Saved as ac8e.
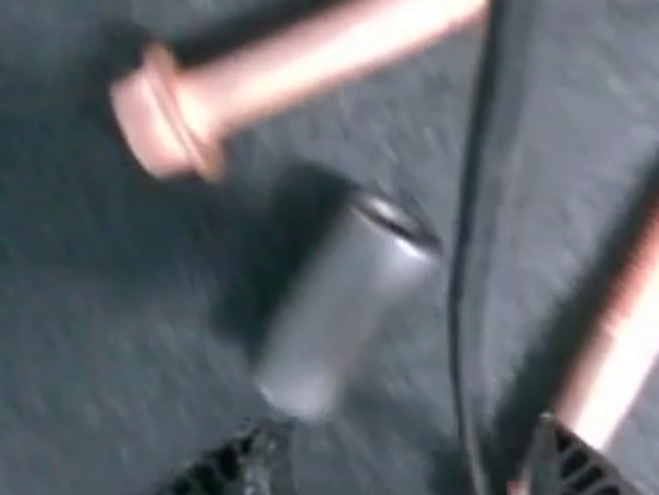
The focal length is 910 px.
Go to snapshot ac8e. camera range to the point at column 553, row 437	12.1 centimeters
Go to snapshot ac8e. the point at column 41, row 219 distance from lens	17.1 centimeters
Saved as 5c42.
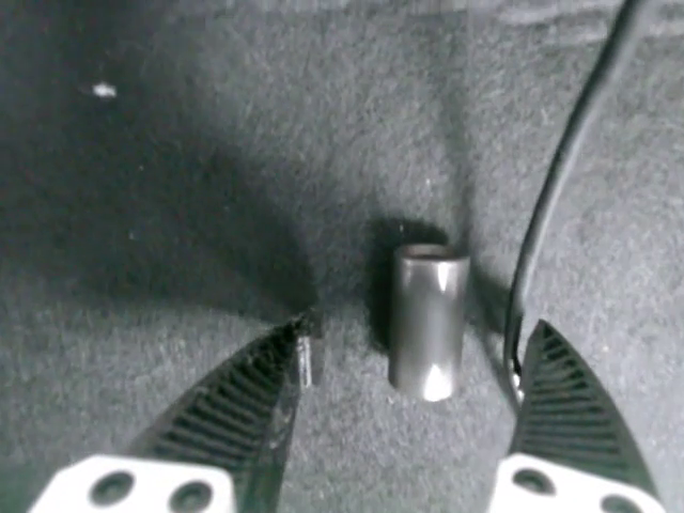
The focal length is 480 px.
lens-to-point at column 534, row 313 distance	13.4 centimeters
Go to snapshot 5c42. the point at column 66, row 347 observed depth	14.2 centimeters
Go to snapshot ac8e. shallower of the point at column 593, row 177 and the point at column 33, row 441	The point at column 593, row 177
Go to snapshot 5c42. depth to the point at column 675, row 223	12.7 centimeters
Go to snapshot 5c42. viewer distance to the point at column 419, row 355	12.2 centimeters
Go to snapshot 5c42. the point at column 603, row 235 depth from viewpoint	12.8 centimeters
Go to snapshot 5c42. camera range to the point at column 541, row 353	10.7 centimeters
